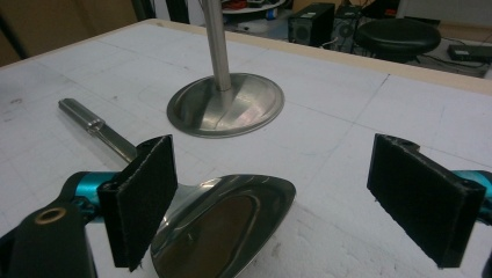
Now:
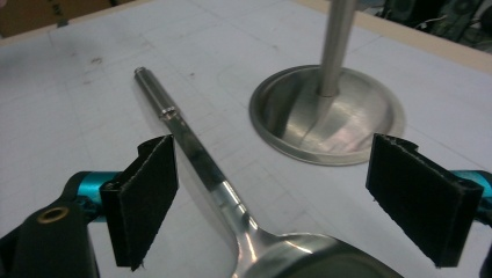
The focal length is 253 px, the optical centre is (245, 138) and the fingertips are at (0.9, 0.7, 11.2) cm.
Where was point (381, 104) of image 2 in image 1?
[269, 91]
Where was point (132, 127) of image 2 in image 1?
[62, 145]
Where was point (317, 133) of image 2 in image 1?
[224, 117]
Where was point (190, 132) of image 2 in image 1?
[117, 134]
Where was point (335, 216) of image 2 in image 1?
[237, 165]
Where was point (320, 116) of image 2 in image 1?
[225, 106]
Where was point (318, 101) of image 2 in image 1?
[221, 95]
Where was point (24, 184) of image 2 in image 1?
out of view
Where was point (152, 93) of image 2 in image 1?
[78, 114]
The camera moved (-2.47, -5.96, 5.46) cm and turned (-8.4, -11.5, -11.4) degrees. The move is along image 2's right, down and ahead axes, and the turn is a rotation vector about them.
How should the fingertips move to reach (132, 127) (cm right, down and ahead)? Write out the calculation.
Match in image 1: (62, 145)
Lens distortion: small
Without the rotation = (62, 145) rotated by (8.4, 11.5, 11.4) degrees = (133, 81)
Parallax in y = 81 - 127 = -46 px
Pixels from centre = 81 - 138 = -57 px
Depth = (focal length · move down - pixels from centre · move ahead) / parallax = (253 · (-5.96) - (-57) · 5.46) / (-46) = (-1507.88 - (-311.22)) / (-46) = -1196.66 / (-46) = 26.0 cm
Right of the camera = (x - centre x) · depth / focal length = (132 - 245) · 26.0 / 253 = -11.6 cm
Down from the camera = (y - centre y) · depth / focal length = (127 - 138) · 26.0 / 253 = -1.1 cm
From the fingertips = (right, down, depth) - fingertips = (-11.6, -1.1, 26.0) - (0.9, 0.7, 11.2) = (-12.5, -1.8, 14.8) cm
Between the fingers? no
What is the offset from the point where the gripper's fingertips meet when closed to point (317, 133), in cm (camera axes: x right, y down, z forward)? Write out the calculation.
Match in image 1: (224, 117)
Lens distortion: small
Without the rotation = (224, 117) rotated by (8.4, 11.5, 11.4) degrees = (283, 80)
Parallax in y = 80 - 133 = -53 px
Pixels from centre = 80 - 138 = -58 px
Depth = (focal length · move down - pixels from centre · move ahead) / parallax = (253 · (-5.96) - (-58) · 5.46) / (-53) = (-1507.88 - (-316.68)) / (-53) = -1191.2 / (-53) = 22.5 cm
Right of the camera = (x - centre x) · depth / focal length = (317 - 245) · 22.5 / 253 = 6.4 cm
Down from the camera = (y - centre y) · depth / focal length = (133 - 138) · 22.5 / 253 = -0.4 cm
From the fingertips = (right, down, depth) - fingertips = (6.4, -0.4, 22.5) - (0.9, 0.7, 11.2) = (5.5, -1.1, 11.3) cm
Between the fingers? no
